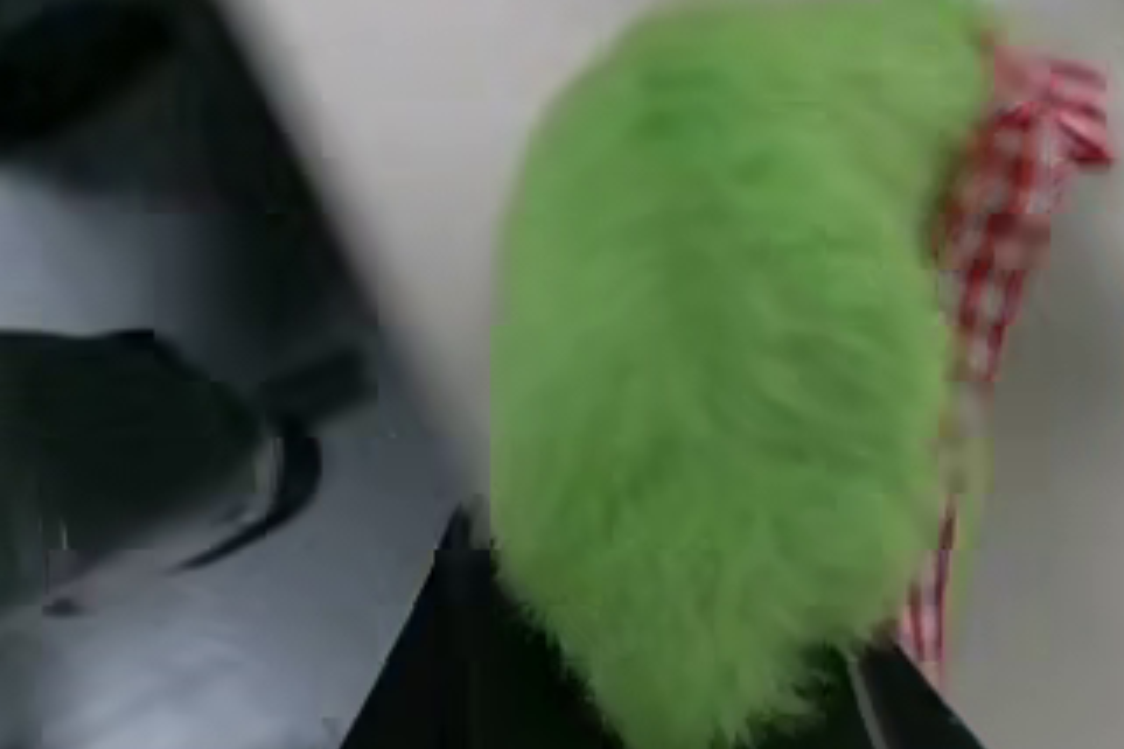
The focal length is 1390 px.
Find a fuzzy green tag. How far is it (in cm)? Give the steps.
Location: (719, 344)
Opposite edges: (490, 348), (948, 407)
Span in pixels = √((948 − 490)² + (407 − 348)²) = 462 px
Physical span ≈ 2.4 cm
Distance from the camera = focal length × physical span / span in pixels = 1390 × 2.4 / 462 = 7.2 cm
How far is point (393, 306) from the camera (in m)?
0.143
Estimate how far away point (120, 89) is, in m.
0.834
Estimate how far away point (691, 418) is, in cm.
6.9
